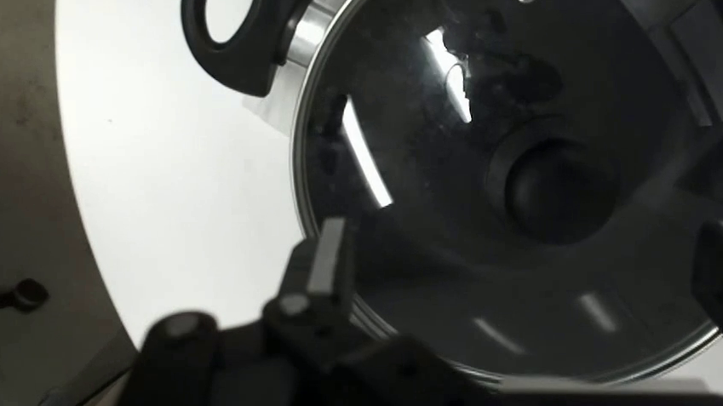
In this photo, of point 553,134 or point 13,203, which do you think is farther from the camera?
point 13,203

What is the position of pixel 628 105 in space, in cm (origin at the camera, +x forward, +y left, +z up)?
(28.7, -12.7, 4.6)

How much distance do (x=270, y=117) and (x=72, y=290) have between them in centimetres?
110.5

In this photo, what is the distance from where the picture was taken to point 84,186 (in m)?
0.47

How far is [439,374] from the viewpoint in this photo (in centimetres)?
9.2

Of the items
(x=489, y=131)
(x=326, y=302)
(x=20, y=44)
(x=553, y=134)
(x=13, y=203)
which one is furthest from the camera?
(x=13, y=203)

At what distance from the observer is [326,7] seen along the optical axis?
1.013 feet

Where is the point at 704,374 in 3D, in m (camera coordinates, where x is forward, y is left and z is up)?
(0.431, -0.241, -0.121)

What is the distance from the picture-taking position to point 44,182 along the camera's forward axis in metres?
1.29

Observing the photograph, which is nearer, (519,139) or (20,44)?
(519,139)

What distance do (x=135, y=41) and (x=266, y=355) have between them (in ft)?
1.20

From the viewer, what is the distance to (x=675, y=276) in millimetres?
313

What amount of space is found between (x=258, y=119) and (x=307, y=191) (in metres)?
0.12

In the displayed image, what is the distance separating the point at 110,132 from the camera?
1.474 ft

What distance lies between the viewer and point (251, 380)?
0.11m

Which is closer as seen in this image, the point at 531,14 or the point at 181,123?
the point at 531,14

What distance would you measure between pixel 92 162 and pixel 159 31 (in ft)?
0.36

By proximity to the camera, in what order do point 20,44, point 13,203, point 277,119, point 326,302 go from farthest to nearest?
point 13,203, point 20,44, point 277,119, point 326,302

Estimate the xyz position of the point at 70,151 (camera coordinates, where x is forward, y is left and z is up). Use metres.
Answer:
(0.458, 0.206, 0.038)

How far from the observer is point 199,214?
1.505ft

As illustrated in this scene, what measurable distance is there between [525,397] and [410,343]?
1.9cm

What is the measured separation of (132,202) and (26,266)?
1048mm

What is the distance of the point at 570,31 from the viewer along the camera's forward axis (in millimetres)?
279
